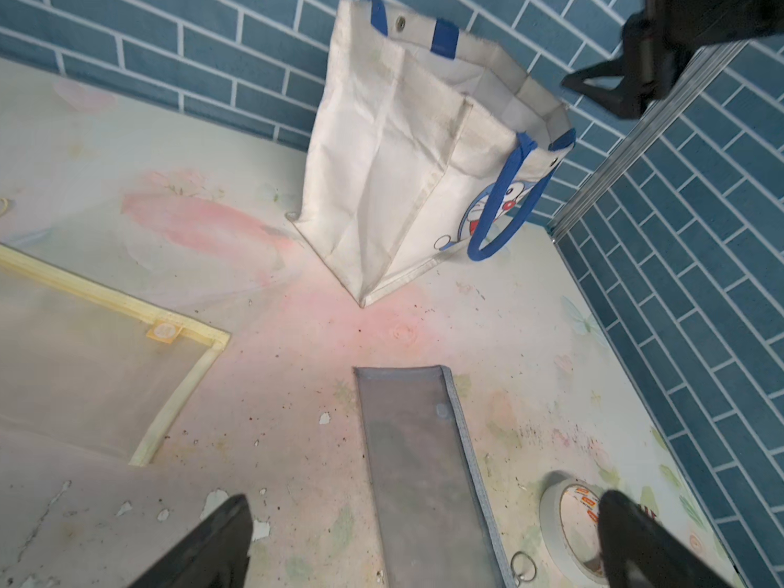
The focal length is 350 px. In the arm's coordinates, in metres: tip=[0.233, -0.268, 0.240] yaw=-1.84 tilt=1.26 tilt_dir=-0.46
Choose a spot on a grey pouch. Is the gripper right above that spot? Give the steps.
Grey pouch: pixel (422, 476)
Where the gripper would land: (261, 586)
Error right in the picture: about 0.125 m
Error up in the picture: about 0.084 m
Picture right, in the arm's axes = (cos(yaw), sin(yaw)) = (cos(-1.84), sin(-1.84)) = (-0.266, -0.964)
Picture up, in the arm's axes = (-sin(yaw), cos(yaw)) = (0.964, -0.266)
Move = error right * picture right + error up * picture up = 0.125 * (-0.266, -0.964) + 0.084 * (0.964, -0.266) = (0.048, -0.143) m
Goal = tip + move = (0.233, -0.268) + (0.048, -0.143) = (0.281, -0.411) m
Distance to move = sqrt(0.048^2 + (-0.143)^2) = 0.151 m
Lined up (within 0.02 m)? 0.151 >= 0.02, so no
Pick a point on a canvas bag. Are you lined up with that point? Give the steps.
Canvas bag: pixel (384, 179)
Where the gripper would land: (261, 586)
Error right in the picture: about 0.008 m
Error up in the picture: about 0.303 m
Picture right, in the arm's axes = (cos(yaw), sin(yaw)) = (cos(-1.84), sin(-1.84)) = (-0.266, -0.964)
Picture up, in the arm's axes = (-sin(yaw), cos(yaw)) = (0.964, -0.266)
Move = error right * picture right + error up * picture up = 0.008 * (-0.266, -0.964) + 0.303 * (0.964, -0.266) = (0.290, -0.088) m
Goal = tip + move = (0.233, -0.268) + (0.290, -0.088) = (0.523, -0.356) m
Distance to move = sqrt(0.290^2 + (-0.088)^2) = 0.303 m
Lined up (within 0.02 m)? 0.303 >= 0.02, so no
